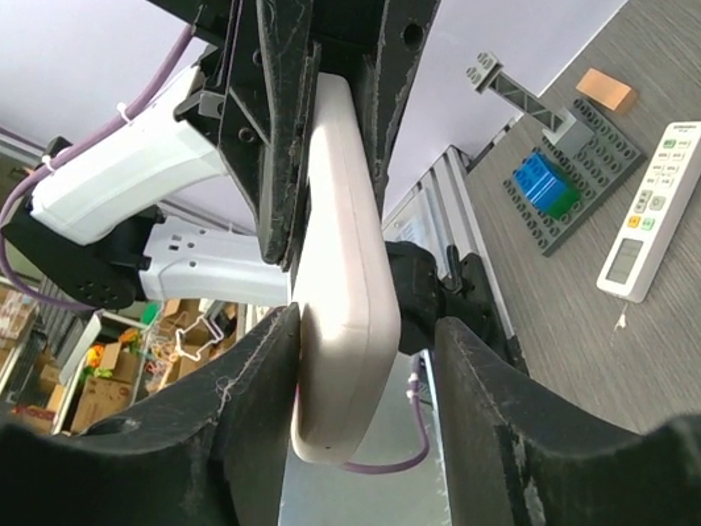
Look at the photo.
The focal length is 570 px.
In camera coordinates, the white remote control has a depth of 44 cm.
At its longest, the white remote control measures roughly 15 cm.
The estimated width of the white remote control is 4 cm.
